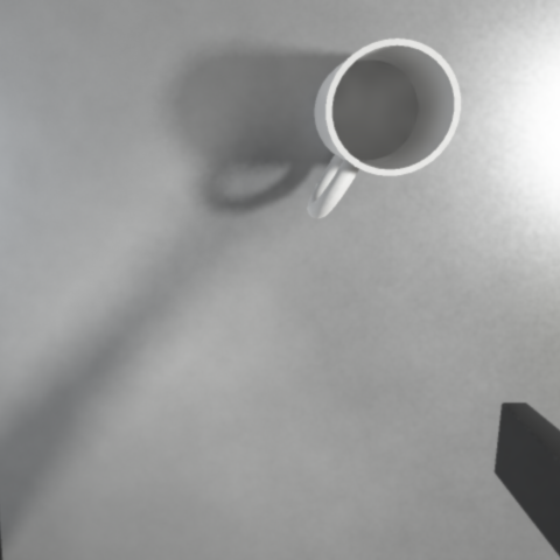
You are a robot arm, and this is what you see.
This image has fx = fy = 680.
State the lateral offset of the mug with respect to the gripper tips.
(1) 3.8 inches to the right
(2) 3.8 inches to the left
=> (1) 3.8 inches to the right
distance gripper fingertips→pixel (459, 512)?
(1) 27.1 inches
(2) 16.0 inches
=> (2) 16.0 inches
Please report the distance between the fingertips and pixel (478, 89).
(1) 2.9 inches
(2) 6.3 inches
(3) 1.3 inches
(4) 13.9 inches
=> (4) 13.9 inches
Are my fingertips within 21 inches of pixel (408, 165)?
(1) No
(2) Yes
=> (2) Yes
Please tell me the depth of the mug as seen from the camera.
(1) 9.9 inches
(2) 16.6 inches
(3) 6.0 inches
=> (2) 16.6 inches
